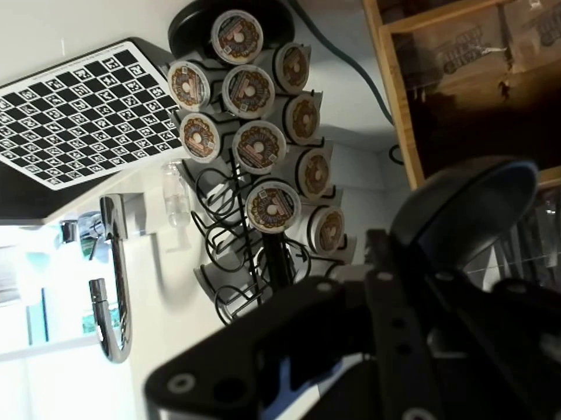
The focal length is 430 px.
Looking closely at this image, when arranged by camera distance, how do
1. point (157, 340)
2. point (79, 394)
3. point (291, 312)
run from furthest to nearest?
point (79, 394)
point (157, 340)
point (291, 312)

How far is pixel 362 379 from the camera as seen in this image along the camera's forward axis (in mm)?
87

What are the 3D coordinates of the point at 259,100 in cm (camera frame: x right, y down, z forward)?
(-1.9, -10.1, 39.9)

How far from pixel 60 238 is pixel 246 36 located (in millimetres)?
1051

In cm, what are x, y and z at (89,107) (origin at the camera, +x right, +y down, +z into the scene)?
(-24.5, -13.2, 57.2)

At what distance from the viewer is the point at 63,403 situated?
5.251ft

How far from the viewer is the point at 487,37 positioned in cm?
31.4

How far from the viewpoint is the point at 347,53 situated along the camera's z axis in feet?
2.01

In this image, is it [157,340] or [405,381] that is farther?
[157,340]

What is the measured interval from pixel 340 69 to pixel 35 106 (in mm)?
417

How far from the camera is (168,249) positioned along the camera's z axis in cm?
104.1

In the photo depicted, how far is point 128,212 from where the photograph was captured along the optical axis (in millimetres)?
1104

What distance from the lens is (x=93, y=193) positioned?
103.8cm

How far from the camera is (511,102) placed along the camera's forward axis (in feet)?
1.26

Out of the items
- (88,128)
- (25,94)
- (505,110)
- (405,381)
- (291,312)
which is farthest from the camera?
(88,128)

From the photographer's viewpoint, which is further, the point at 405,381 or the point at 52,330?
the point at 52,330

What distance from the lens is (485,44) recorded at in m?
0.32

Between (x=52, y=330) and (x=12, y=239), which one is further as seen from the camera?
(x=52, y=330)

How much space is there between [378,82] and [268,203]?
0.43 meters

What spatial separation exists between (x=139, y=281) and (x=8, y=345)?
3.620 feet

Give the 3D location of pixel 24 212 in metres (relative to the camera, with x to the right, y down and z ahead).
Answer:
(-0.654, 0.005, 1.149)

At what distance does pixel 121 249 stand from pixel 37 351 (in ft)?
3.26

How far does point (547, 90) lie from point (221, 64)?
0.30 m
